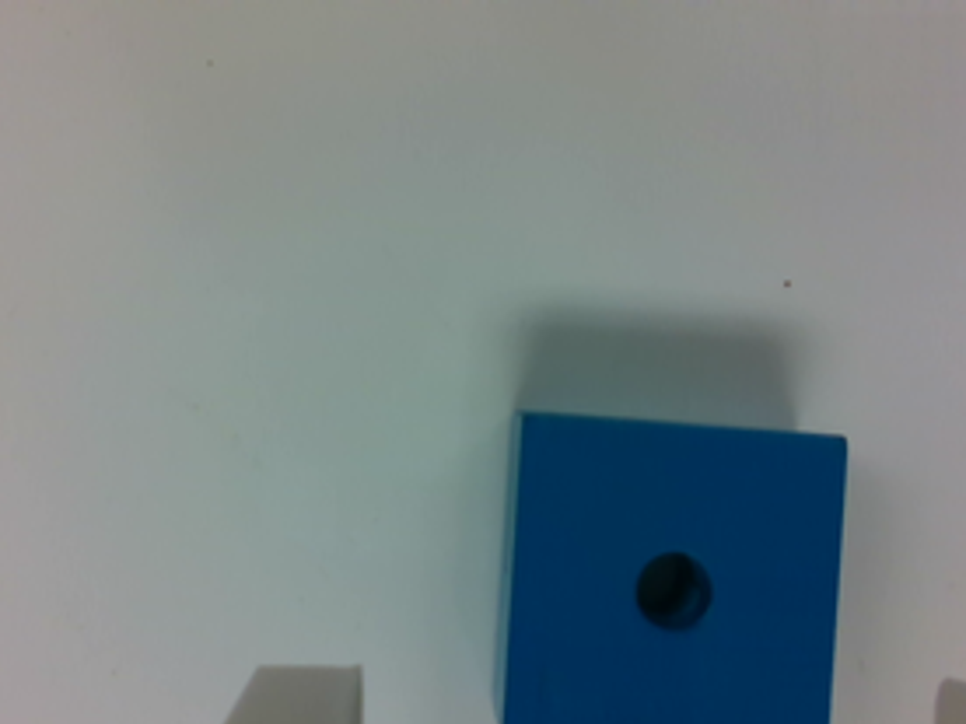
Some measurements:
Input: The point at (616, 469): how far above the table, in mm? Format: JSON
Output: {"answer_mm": 29}
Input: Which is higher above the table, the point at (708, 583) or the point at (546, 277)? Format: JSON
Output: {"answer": "point at (708, 583)"}
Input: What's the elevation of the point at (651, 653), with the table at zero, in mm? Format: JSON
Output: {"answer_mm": 28}
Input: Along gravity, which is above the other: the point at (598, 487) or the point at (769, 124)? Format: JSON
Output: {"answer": "point at (598, 487)"}
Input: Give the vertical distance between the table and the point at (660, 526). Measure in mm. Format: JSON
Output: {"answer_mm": 29}
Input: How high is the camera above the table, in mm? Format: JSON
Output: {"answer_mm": 257}
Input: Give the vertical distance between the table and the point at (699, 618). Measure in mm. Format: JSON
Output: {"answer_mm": 28}
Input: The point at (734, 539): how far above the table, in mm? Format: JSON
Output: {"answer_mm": 29}
